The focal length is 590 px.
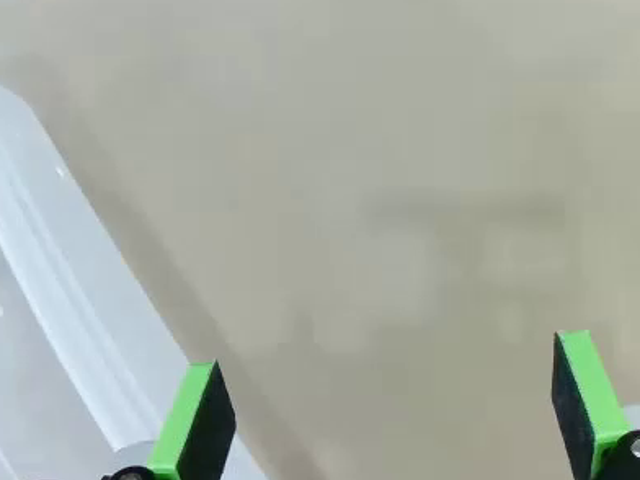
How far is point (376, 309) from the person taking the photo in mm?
253

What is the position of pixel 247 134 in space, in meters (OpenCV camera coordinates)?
(-0.034, -0.048, 0.269)

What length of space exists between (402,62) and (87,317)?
0.553 feet

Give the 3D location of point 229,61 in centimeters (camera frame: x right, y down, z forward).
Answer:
(-4.4, -8.5, 27.3)

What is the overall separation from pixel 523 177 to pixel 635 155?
2.03 inches

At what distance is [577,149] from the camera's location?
0.234 meters

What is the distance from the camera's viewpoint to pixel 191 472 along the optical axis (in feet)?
0.363

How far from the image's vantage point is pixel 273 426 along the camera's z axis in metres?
0.263

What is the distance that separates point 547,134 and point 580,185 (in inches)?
1.01

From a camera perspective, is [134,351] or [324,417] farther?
[324,417]

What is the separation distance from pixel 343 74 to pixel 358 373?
0.436ft

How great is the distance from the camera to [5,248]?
0.601ft

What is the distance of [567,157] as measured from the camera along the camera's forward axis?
23.5cm

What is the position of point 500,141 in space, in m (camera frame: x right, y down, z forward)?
(0.077, -0.041, 0.242)

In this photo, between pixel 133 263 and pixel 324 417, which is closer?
pixel 324 417

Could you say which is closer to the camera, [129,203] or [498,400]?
[498,400]

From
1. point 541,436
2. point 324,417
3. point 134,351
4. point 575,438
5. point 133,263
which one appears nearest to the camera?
point 575,438

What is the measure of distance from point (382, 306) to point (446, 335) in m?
0.030

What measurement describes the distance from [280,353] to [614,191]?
0.533 feet

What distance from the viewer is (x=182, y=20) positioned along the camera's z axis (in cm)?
28.0

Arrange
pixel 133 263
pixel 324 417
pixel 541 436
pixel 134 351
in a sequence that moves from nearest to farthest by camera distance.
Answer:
pixel 134 351 < pixel 541 436 < pixel 324 417 < pixel 133 263

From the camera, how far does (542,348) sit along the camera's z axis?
0.236 metres

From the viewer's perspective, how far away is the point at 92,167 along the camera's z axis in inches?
11.42
